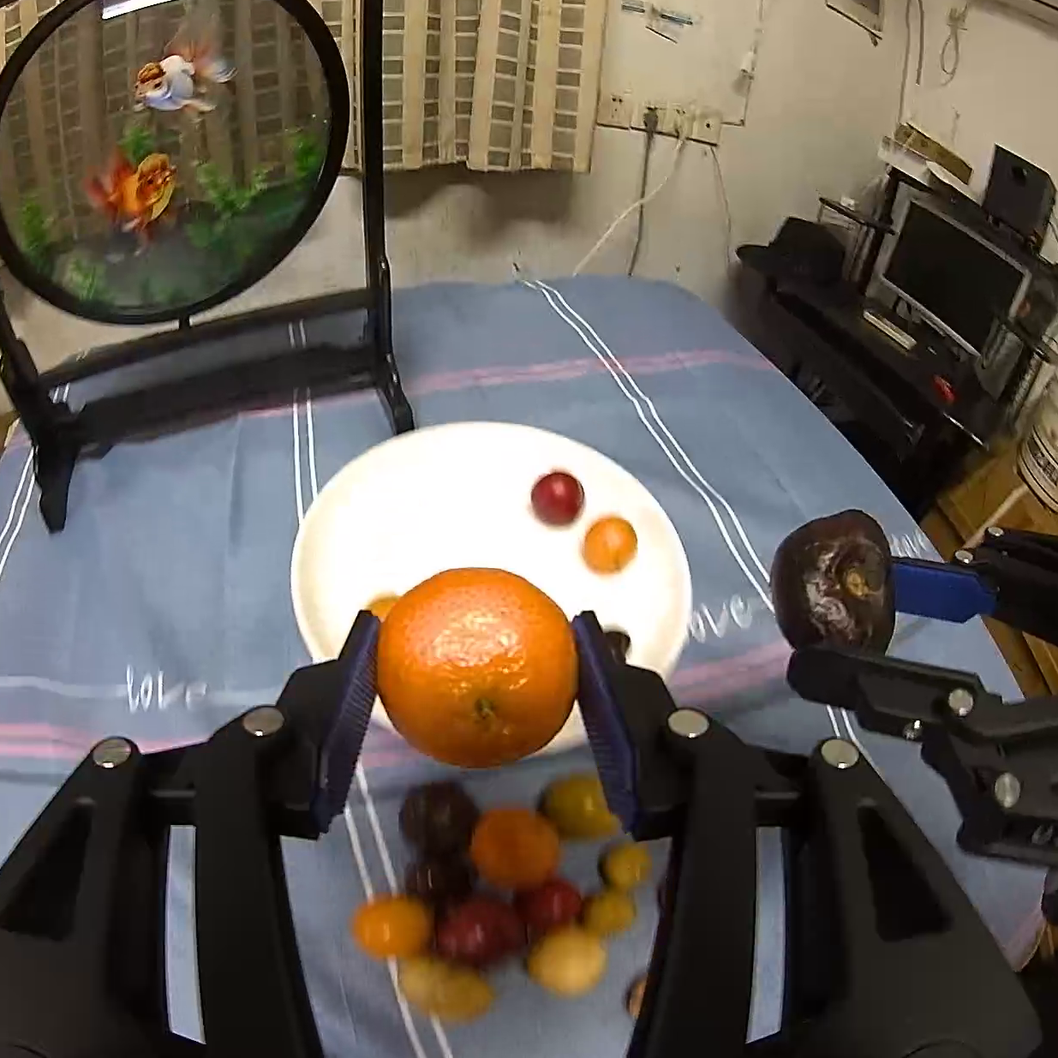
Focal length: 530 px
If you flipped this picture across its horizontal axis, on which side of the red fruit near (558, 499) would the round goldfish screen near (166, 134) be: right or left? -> left
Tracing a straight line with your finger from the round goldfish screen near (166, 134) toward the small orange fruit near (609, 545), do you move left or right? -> right
